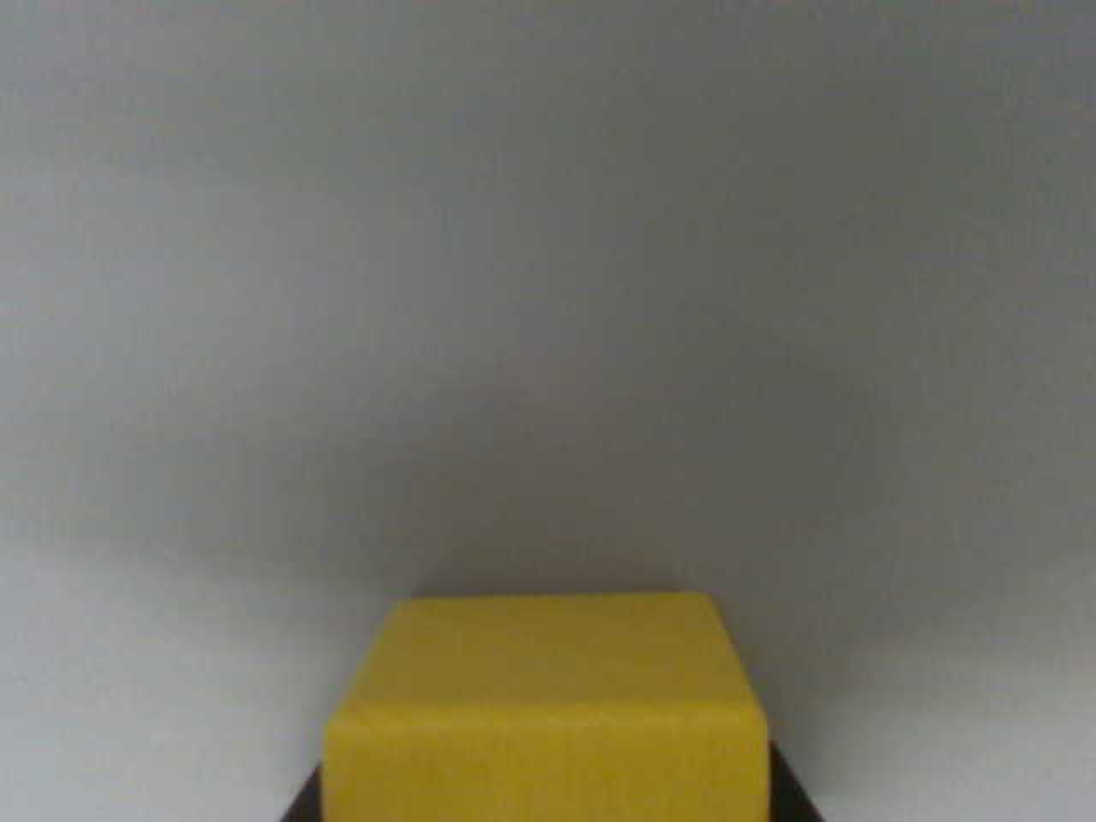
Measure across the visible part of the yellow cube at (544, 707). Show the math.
Real size ≈ 4.1 cm
Opposite edges: (339, 707), (759, 707)
Apparent size = 759 - 339 = 420 px
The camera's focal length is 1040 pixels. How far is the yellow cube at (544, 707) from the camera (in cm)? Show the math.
Distance = focal length · real size / apparent size = 1040 · 4.1 / 420 = 10.2 cm
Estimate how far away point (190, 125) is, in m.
0.134
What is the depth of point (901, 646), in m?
0.142
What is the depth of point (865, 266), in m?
0.136
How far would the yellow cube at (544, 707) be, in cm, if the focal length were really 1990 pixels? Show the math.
Distance = focal length · real size / apparent size = 1990 · 4.1 / 420 = 19.4 cm
